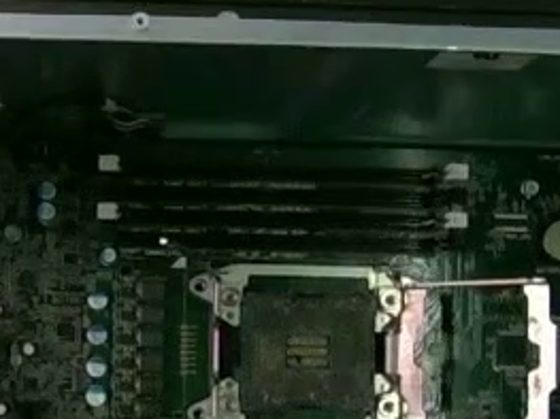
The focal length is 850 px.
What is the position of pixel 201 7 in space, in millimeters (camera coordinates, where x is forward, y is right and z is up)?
(230, -21, 52)

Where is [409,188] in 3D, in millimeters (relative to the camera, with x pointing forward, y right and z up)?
(391, 55, 8)

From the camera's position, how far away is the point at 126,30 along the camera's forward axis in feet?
0.738

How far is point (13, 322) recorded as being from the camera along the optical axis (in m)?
0.350

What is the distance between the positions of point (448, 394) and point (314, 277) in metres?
0.080

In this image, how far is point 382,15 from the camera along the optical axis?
9.39 inches

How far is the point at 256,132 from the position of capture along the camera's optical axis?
37.6 cm

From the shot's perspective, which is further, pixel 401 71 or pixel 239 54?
pixel 401 71

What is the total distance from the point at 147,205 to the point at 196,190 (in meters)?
0.022

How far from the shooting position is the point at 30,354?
1.125 feet

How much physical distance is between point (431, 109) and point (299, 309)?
0.323 ft

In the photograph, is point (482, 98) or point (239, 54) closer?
point (239, 54)

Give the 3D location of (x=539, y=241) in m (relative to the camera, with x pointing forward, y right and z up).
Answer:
(0.402, 0.114, -0.016)

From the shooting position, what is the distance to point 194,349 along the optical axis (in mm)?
363

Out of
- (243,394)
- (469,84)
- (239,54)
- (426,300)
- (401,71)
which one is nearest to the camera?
(239,54)

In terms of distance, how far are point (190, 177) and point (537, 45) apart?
168mm

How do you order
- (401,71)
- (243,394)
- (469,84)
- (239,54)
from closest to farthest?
(239,54) → (401,71) → (469,84) → (243,394)

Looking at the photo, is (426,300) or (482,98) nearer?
(482,98)

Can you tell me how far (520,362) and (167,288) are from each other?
0.161 metres

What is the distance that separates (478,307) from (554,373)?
0.059 meters

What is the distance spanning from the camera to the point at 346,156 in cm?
38.9

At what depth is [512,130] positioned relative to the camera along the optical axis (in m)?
0.373

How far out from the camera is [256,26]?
23.2 centimetres
